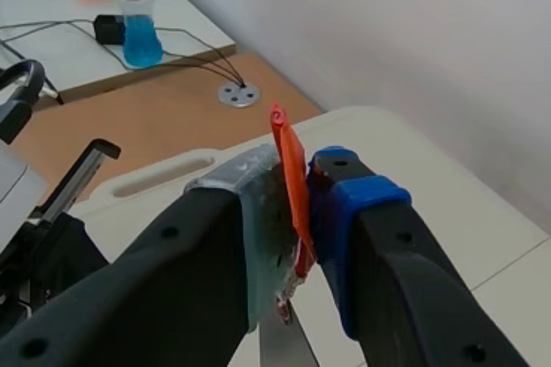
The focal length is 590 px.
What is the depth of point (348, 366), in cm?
44.2
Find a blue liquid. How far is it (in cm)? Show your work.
Pixel: (141, 45)
Endpoints: (143, 15), (143, 66)
Apparent size = 66 - 15 = 51 px
Real size ≈ 9.2 cm
Distance from the camera = focal length × real size / apparent size = 590 × 9.2 / 51 = 106.4 cm
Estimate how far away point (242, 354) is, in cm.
43.9
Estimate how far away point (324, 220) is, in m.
0.113
